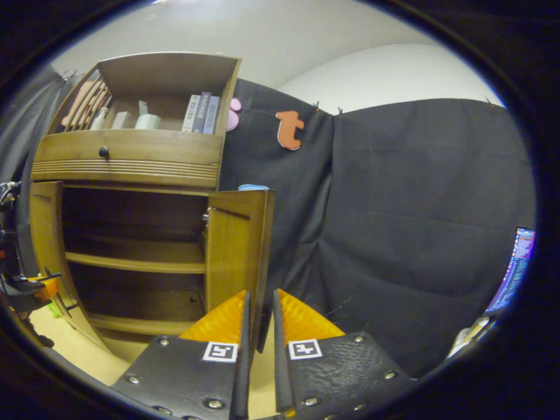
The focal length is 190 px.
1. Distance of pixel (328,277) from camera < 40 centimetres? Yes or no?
No.
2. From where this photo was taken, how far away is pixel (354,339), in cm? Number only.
6.3
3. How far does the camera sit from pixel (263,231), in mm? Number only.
157
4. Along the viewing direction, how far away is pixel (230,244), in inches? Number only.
9.3
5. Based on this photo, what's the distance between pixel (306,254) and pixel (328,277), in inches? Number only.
7.7
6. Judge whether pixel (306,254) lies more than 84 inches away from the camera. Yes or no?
No.
